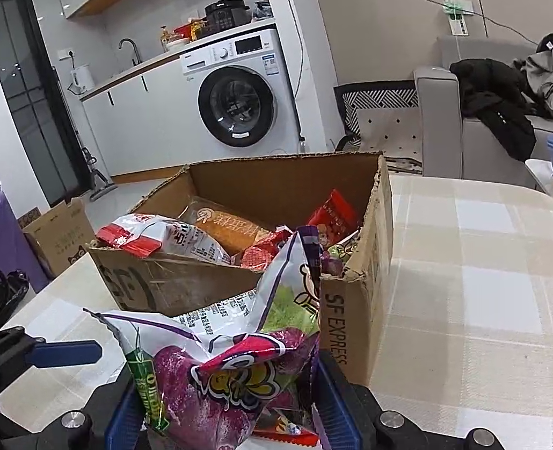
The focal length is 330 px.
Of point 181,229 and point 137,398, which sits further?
point 181,229

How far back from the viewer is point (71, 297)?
0.36m

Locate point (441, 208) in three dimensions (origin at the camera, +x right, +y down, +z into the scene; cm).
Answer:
(21.3, -2.7, 38.9)

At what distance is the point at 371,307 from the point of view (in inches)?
6.07

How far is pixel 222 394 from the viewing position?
89mm

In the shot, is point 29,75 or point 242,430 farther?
point 29,75

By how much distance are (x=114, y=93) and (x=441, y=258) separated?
267.0 cm

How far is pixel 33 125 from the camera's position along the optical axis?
2.12 metres

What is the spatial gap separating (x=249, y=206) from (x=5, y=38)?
3.01 meters

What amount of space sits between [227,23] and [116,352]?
2182mm

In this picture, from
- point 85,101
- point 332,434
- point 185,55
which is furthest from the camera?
point 85,101

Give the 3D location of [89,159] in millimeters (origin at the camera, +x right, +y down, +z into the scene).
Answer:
(-1655, -646, 2602)

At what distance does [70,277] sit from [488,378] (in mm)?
505

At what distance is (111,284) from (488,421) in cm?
29.2

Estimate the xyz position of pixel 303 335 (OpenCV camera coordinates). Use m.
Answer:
(0.009, 0.033, 0.096)

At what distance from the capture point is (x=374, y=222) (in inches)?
7.25

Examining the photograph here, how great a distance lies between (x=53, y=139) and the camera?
2317mm

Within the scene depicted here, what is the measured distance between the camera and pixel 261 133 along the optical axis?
6.220ft

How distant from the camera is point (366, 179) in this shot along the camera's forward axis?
0.28 metres

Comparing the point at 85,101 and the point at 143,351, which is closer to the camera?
the point at 143,351

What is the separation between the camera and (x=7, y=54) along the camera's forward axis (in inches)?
69.37

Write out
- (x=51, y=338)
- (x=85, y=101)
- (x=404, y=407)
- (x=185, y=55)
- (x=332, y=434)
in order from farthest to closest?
(x=85, y=101) > (x=185, y=55) > (x=51, y=338) > (x=404, y=407) > (x=332, y=434)

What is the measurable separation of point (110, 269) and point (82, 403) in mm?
120
